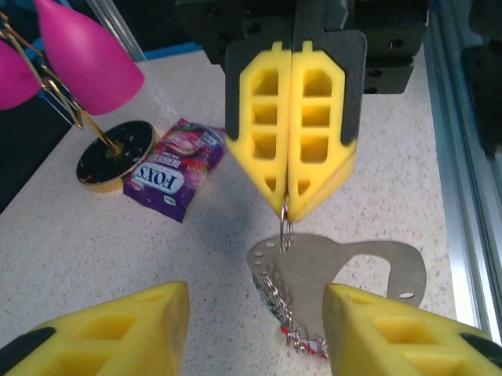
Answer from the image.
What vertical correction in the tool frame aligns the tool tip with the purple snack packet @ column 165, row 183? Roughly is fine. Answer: Move 117 millimetres down.
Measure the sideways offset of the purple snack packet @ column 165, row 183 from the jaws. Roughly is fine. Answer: About 127 millimetres to the left.
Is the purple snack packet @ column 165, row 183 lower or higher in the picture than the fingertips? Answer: The purple snack packet @ column 165, row 183 is higher in the picture.
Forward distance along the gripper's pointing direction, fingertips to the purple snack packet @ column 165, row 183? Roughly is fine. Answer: Still 314 millimetres.
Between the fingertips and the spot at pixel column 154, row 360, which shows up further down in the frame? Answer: In the frame, the spot at pixel column 154, row 360 appears further down.
